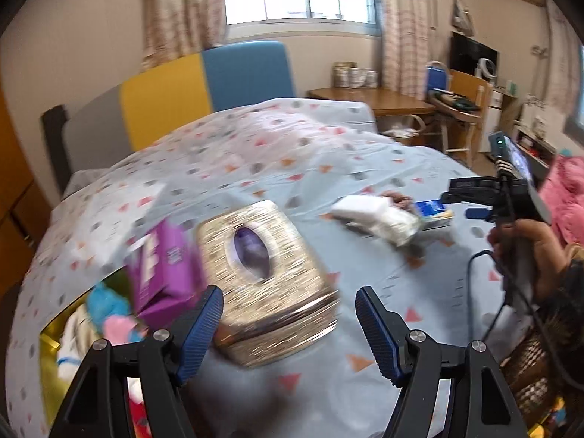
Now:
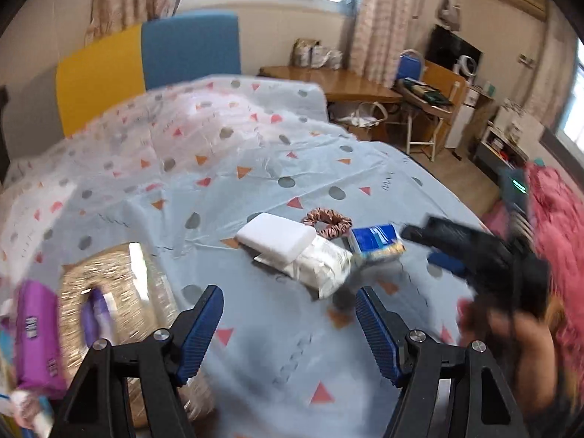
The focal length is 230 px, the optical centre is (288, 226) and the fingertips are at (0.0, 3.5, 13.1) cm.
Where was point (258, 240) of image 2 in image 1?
[351, 208]
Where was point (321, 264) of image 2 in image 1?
[397, 222]
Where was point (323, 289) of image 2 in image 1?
[400, 240]
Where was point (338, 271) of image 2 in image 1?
[408, 228]
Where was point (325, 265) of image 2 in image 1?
[399, 223]
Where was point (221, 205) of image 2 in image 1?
[313, 191]
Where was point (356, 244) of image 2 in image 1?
[418, 212]
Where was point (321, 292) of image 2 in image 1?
[398, 243]
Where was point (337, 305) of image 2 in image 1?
[410, 253]
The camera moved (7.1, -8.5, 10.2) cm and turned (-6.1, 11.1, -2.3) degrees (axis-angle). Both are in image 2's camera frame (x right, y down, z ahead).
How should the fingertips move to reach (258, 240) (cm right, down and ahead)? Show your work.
Same point in image 1: (351, 208)
Lens distortion: small
Corrected for the turn = (351, 208) rotated by (6.1, -11.1, 2.3) degrees = (307, 186)
Parallax in y = 186 - 240 = -54 px
Pixels from centre = 186 - 226 = -40 px
Depth = (focal length · move down - pixels from centre · move ahead) / parallax = (230 · (-8.5) - (-40) · 10.2) / (-54) = (-1955 - (-408)) / (-54) = -1547 / (-54) = 28.6 cm
Right of the camera = (x - centre x) · depth / focal length = (258 - 288) · 28.6 / 230 = -3.7 cm
Down from the camera = (y - centre y) · depth / focal length = (240 - 226) · 28.6 / 230 = 1.7 cm
Offset = (right, down, depth) - fingertips = (-3.7, 1.7, 28.6) - (0.0, 3.5, 13.1) = (-3.7, -1.8, 15.5) cm
Between the fingers? no
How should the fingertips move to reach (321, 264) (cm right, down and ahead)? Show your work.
Same point in image 1: (397, 222)
Lens distortion: small
Corrected for the turn = (397, 222) rotated by (6.1, -11.1, 2.3) degrees = (347, 202)
Parallax in y = 202 - 264 = -62 px
Pixels from centre = 202 - 226 = -24 px
Depth = (focal length · move down - pixels from centre · move ahead) / parallax = (230 · (-8.5) - (-24) · 10.2) / (-62) = (-1955 - (-244.8)) / (-62) = -1710.2 / (-62) = 27.6 cm
Right of the camera = (x - centre x) · depth / focal length = (321 - 288) · 27.6 / 230 = 4.0 cm
Down from the camera = (y - centre y) · depth / focal length = (264 - 226) · 27.6 / 230 = 4.6 cm
Offset = (right, down, depth) - fingertips = (4.0, 4.6, 27.6) - (0.0, 3.5, 13.1) = (4.0, 1.1, 14.5) cm
Between the fingers? no
